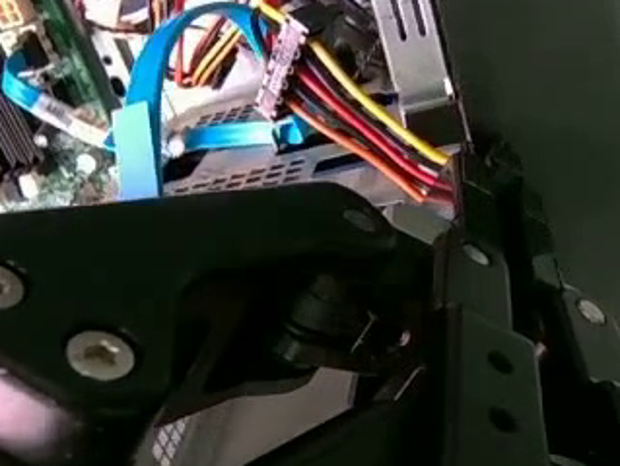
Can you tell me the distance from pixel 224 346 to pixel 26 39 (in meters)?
0.248

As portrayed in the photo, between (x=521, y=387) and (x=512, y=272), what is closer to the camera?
(x=521, y=387)

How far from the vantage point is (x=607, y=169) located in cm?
16.2

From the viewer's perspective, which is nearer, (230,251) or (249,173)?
(230,251)

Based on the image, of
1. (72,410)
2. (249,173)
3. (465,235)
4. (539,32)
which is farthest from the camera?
(249,173)

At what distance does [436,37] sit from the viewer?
0.518 ft

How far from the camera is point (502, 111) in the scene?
0.160 metres

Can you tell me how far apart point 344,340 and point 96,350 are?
0.047 meters

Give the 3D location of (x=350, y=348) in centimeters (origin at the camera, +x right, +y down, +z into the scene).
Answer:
(0.6, 1.8, 11.6)

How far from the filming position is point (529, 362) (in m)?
0.094

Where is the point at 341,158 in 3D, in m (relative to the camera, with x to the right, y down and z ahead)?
(0.010, -0.023, 0.236)

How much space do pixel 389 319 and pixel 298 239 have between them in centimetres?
2.3

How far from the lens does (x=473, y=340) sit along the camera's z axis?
0.093 metres

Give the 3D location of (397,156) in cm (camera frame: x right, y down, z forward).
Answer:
(2.0, -1.7, 17.1)

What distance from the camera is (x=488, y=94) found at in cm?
15.9

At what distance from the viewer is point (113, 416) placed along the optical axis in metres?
0.072

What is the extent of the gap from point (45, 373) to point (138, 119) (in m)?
0.087

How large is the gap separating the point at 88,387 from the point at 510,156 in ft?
0.368

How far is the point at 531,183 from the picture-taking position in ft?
0.547

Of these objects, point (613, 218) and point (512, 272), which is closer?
point (512, 272)

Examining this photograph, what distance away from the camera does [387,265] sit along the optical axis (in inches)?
4.54

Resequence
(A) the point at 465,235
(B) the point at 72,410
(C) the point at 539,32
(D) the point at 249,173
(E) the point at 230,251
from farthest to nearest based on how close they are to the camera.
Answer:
(D) the point at 249,173, (C) the point at 539,32, (A) the point at 465,235, (E) the point at 230,251, (B) the point at 72,410

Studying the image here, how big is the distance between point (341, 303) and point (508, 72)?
0.232 ft
